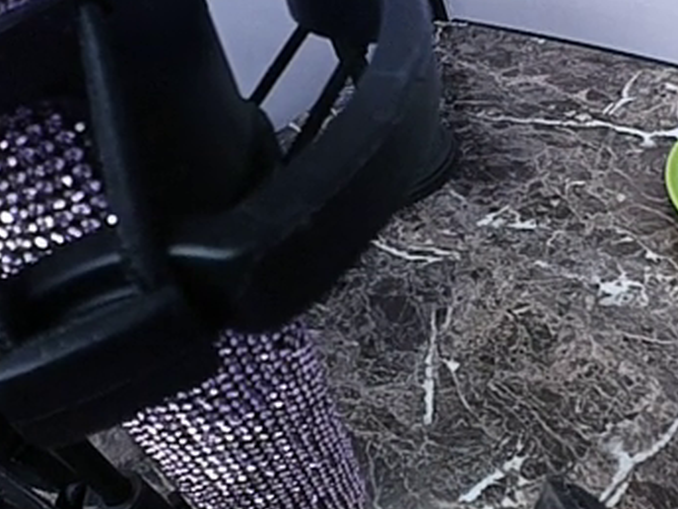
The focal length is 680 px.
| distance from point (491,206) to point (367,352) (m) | 0.147 |
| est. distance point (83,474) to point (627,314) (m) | 0.312 |
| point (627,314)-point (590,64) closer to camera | point (627,314) |
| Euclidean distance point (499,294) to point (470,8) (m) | 0.450 |
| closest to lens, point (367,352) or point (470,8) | point (367,352) |
